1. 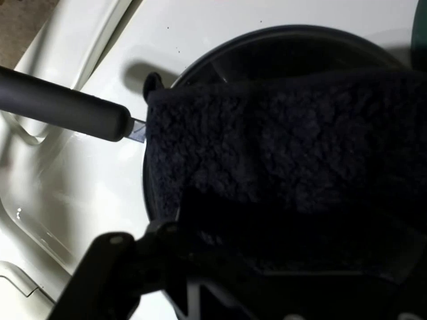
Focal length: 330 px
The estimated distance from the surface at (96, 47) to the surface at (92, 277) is 0.319 meters.
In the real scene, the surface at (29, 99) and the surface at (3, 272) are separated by 0.277 meters, point to point.
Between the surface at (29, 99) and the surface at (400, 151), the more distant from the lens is the surface at (29, 99).
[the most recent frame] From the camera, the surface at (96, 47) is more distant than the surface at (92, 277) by 0.263 meters.
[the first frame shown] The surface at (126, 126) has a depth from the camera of 0.228 meters.
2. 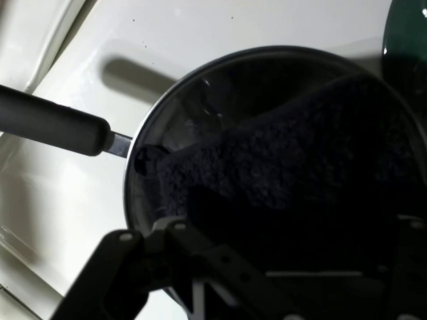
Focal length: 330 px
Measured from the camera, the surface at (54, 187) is 0.351 meters away.
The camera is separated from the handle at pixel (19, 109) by 0.201 meters.
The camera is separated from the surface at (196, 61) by 0.308 meters.
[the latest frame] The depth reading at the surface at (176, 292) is 0.118 meters.
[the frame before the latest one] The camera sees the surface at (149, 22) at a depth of 0.330 meters.
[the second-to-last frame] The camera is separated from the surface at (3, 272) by 0.390 meters.
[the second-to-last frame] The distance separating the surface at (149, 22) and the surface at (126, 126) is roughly 0.154 meters.
